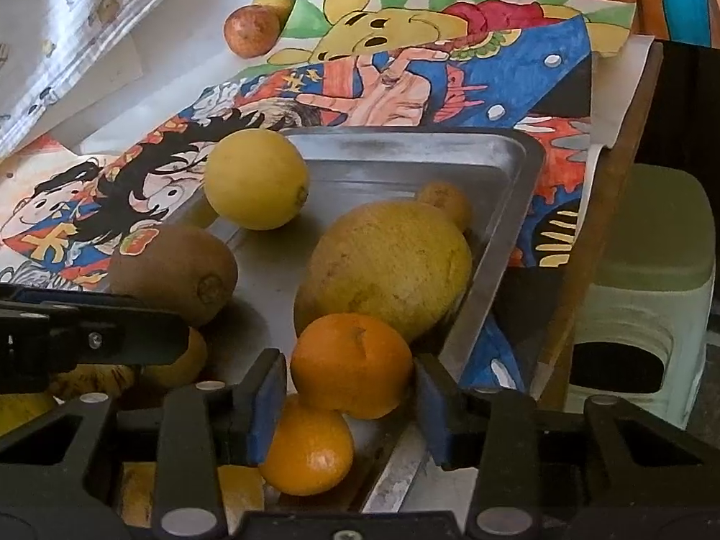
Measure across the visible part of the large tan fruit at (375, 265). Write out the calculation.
Real size ≈ 5.8 cm
Edges: (311, 255), (468, 280)
Size in pixels = √((468 − 311)² + (280 − 255)²) = 159 px
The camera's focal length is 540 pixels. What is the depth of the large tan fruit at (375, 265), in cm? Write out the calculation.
Depth = focal length × real size / size in pixels = 540 × 5.8 / 159 = 19.7 cm
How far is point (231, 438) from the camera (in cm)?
9.3
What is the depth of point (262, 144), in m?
0.28
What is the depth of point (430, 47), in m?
0.37
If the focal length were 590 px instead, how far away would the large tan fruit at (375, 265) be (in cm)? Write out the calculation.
Depth = focal length × real size / size in pixels = 590 × 5.8 / 159 = 21.5 cm
